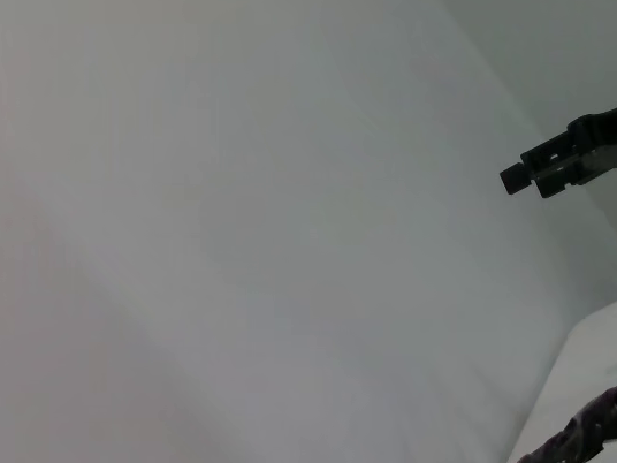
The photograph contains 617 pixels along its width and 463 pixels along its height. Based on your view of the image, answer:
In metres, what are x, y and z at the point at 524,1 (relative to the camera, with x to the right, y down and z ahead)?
(0.292, -0.311, 0.959)

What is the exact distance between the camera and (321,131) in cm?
65.4

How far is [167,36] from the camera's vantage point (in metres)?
0.55

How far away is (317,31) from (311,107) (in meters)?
0.11

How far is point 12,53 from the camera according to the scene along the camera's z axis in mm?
443

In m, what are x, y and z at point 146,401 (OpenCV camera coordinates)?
(-0.091, 0.095, 0.394)

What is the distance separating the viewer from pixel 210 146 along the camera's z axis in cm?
53.5

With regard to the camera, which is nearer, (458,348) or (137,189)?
(137,189)

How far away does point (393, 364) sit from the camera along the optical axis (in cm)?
58.5

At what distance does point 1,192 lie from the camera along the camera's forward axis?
0.39 metres

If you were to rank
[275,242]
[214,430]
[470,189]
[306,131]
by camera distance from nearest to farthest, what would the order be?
[214,430] → [275,242] → [306,131] → [470,189]

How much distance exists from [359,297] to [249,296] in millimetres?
126

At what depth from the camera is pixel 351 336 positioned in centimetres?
56.1

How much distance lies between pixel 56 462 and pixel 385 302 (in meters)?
0.33

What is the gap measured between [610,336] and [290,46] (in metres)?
0.46

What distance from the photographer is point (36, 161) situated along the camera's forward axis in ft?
1.37

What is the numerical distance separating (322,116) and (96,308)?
0.34 m

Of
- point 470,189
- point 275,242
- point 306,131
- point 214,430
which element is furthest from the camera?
point 470,189

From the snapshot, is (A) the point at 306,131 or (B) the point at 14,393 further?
(A) the point at 306,131

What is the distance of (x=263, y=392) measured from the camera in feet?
1.53

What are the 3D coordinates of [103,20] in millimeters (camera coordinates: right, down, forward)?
(-149, -154, 511)

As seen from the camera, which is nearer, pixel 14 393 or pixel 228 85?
pixel 14 393

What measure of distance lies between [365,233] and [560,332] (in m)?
0.33
